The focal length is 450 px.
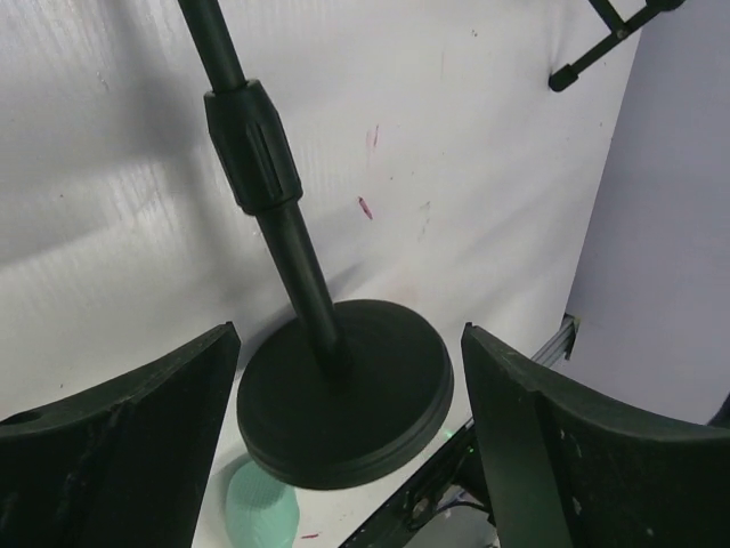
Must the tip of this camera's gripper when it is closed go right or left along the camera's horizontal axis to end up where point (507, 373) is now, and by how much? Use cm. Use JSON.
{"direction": "right", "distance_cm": 3.8}

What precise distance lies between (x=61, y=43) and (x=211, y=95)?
0.166ft

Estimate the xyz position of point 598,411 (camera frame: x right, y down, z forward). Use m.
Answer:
(0.039, 0.023, 0.076)

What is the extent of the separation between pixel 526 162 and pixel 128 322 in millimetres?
339

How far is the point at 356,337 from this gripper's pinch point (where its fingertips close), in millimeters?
84

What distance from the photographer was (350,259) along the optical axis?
280mm

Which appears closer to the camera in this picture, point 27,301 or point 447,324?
point 27,301

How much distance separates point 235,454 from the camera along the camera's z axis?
27.6 cm

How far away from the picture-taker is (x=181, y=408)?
0.350 ft

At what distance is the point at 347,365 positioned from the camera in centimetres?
21.2

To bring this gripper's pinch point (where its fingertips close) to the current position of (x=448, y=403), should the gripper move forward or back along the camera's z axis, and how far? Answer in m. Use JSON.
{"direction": "forward", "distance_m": 0.053}

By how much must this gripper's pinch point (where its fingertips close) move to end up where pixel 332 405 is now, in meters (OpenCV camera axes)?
(-0.010, 0.038, 0.052)

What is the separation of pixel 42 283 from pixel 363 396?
0.134 meters

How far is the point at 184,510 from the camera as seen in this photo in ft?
0.354

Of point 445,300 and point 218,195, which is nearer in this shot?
point 218,195

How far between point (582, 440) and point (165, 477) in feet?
0.281

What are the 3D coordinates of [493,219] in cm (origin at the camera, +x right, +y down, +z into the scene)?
(11.1, -5.3, 39.4)

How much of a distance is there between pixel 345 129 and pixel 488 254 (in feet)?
0.733

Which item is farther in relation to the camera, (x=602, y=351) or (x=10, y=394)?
(x=602, y=351)

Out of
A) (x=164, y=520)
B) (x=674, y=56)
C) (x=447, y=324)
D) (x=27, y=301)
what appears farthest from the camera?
(x=674, y=56)

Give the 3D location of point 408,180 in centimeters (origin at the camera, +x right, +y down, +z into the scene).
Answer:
(2.6, -6.4, 28.9)

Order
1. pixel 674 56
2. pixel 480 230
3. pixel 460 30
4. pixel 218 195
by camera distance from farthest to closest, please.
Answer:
pixel 674 56 > pixel 480 230 > pixel 460 30 > pixel 218 195

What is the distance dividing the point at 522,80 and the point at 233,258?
0.856 ft

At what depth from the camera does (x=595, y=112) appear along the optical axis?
1.514ft

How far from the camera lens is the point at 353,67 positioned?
0.730 ft

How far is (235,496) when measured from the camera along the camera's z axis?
0.838ft

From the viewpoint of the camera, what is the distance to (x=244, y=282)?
22.9 centimetres
